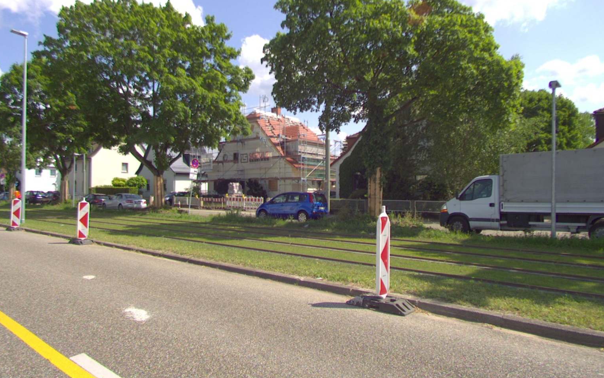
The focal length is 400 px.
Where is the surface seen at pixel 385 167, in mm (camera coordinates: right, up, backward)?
(3479, 886, -16878)

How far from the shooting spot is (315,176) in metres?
40.3

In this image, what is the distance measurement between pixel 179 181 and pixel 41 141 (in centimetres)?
1652

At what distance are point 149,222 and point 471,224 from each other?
14.9 metres

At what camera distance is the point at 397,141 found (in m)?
23.1

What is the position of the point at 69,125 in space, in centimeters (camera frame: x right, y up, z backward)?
(-2152, 566, -3536)

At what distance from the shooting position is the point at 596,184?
1207 cm

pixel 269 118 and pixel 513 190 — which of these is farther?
pixel 269 118

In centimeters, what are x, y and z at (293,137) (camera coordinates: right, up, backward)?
(-93, 509, -4003)

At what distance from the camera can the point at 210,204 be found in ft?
134

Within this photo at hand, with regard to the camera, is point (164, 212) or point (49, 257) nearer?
point (49, 257)

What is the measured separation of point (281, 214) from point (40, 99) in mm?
28040

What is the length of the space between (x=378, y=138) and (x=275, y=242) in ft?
21.9

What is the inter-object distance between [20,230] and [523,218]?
1822 cm

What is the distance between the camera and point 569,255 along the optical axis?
9936 mm

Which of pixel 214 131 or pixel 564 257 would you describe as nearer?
pixel 564 257

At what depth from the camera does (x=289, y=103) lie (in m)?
18.4

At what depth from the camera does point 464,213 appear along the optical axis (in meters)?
14.3

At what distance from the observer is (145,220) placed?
22.1 m

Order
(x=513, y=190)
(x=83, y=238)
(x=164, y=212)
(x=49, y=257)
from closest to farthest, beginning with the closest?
(x=49, y=257) → (x=83, y=238) → (x=513, y=190) → (x=164, y=212)

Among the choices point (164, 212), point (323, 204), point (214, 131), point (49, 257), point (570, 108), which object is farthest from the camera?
point (570, 108)

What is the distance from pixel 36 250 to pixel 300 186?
1152 inches

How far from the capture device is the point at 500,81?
45.7ft
